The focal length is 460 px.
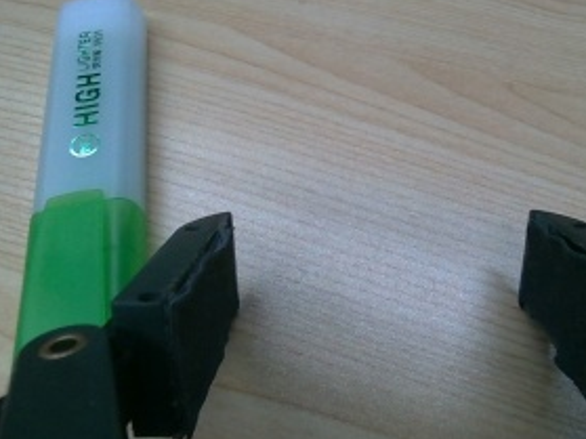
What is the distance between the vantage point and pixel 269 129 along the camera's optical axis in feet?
0.445

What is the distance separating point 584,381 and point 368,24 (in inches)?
5.05

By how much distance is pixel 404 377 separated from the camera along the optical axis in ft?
0.326

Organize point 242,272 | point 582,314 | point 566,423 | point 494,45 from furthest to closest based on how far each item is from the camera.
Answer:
1. point 494,45
2. point 242,272
3. point 566,423
4. point 582,314

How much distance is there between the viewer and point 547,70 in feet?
0.452

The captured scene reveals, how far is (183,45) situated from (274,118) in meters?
0.046

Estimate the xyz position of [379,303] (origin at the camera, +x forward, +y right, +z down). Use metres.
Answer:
(0.108, 0.021, 0.020)

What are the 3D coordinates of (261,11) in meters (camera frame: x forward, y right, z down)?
(0.162, -0.011, -0.074)

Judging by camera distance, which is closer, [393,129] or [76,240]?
[76,240]

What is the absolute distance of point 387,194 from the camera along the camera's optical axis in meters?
0.122

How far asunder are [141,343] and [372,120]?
9.4 centimetres

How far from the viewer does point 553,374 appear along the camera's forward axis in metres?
0.096

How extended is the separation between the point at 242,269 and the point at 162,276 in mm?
45

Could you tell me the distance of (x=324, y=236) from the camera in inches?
4.64

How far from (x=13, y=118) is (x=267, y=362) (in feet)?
0.356

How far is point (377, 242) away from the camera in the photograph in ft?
0.379

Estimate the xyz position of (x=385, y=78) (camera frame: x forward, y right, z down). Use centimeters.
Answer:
(14.2, 2.9, -4.5)

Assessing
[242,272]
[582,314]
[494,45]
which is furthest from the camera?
[494,45]

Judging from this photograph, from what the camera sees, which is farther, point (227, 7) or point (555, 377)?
point (227, 7)

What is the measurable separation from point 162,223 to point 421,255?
67mm

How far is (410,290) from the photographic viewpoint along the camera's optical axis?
10.9 cm

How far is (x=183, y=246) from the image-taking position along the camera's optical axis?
0.263ft
